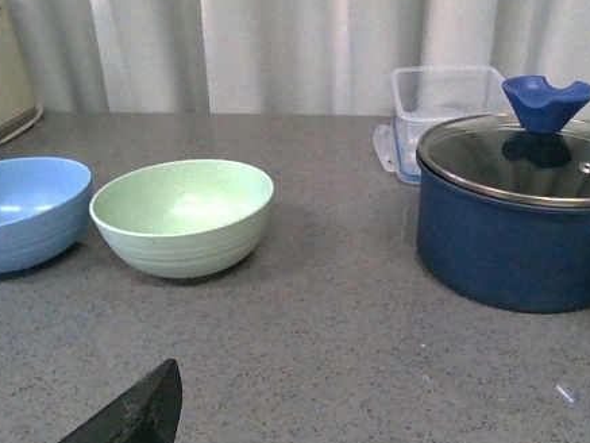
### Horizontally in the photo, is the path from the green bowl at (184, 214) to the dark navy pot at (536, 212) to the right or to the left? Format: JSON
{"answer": "right"}

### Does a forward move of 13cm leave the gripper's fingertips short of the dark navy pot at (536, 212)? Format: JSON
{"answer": true}

